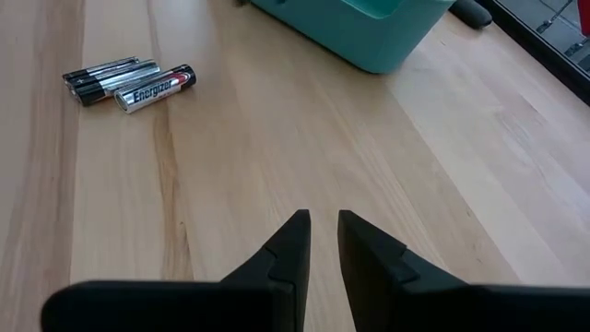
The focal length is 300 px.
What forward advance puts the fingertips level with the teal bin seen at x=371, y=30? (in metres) 0.165 metres
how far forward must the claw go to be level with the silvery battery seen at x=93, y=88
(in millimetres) 80 millimetres
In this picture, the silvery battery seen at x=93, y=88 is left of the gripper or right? Left
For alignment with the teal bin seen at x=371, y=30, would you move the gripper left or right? Right
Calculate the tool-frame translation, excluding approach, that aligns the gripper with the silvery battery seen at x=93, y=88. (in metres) Left 0.129 metres and up 0.039 metres
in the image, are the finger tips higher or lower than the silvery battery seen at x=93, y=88 Lower
